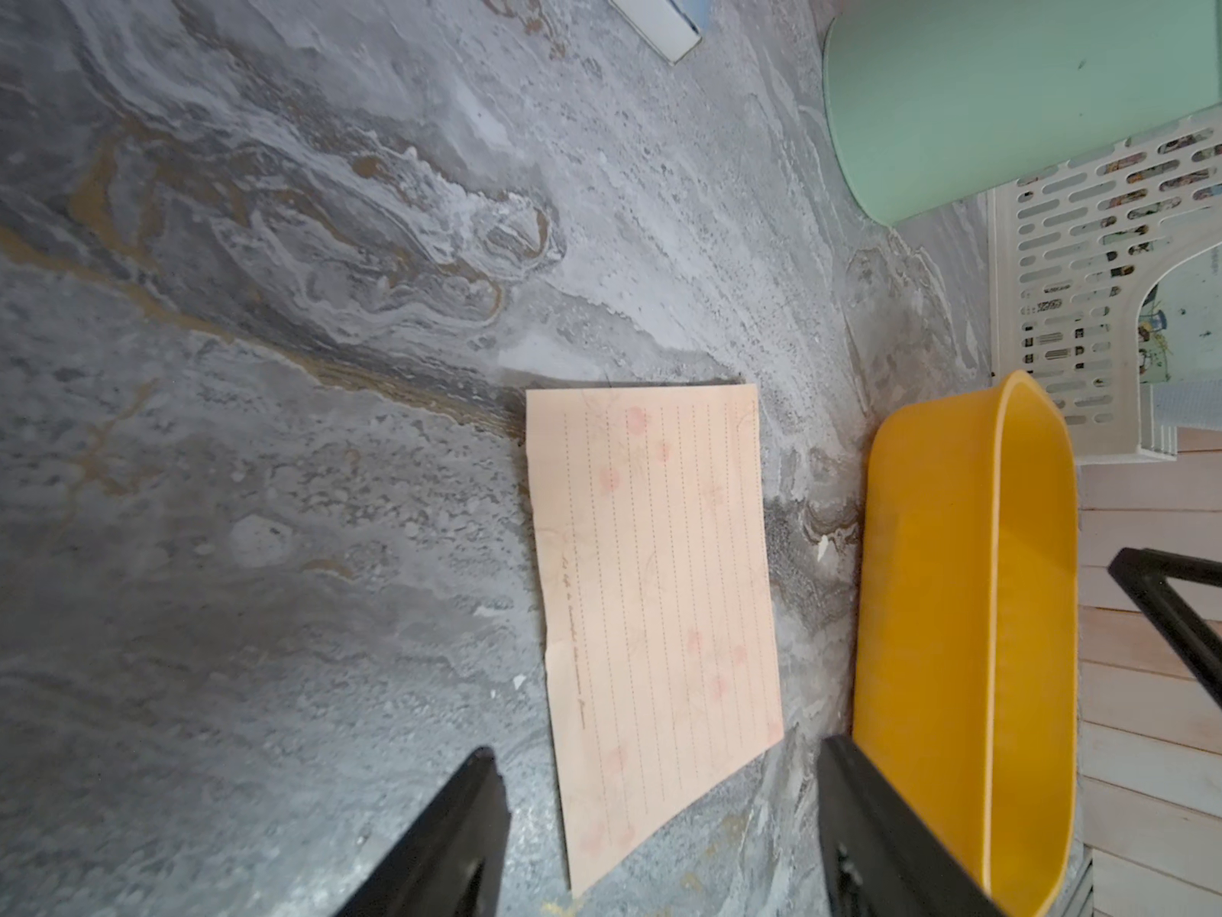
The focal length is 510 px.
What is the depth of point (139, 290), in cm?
9.4
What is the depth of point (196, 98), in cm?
10.0
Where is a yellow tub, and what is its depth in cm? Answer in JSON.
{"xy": [968, 594], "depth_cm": 21.7}
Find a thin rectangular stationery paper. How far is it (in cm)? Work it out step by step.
Pixel: (641, 460)
Edges: (639, 388), (673, 815)
Size in pixels = √((673 - 639)² + (815 - 388)²) = 428 px
Physical size ≈ 13.3 cm
Distance from the camera = focal length · physical size / size in pixels = 510 · 13.3 / 428 = 15.8 cm
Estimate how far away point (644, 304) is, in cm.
17.4
